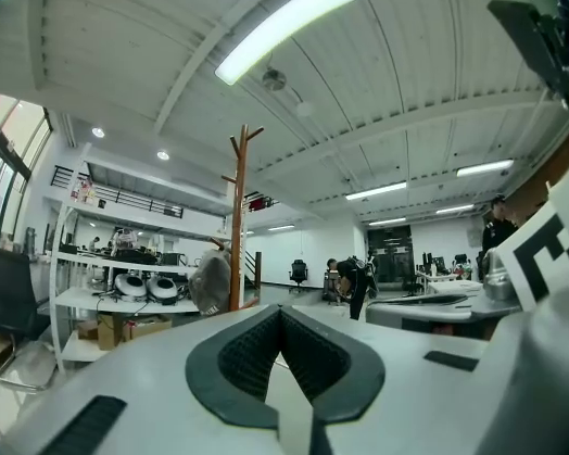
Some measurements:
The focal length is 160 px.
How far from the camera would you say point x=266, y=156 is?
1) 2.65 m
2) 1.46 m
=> 1)
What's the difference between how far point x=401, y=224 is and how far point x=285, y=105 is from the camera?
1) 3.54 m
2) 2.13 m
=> 1)
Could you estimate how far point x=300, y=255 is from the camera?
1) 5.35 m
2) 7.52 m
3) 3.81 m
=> 1)
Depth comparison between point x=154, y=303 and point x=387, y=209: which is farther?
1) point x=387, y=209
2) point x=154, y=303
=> 1)
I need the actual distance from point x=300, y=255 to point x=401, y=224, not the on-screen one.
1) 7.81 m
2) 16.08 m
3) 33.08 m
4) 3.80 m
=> 4)
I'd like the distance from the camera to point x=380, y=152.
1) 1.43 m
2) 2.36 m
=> 2)
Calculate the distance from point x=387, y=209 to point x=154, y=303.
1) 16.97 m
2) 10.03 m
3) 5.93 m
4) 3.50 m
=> 3)
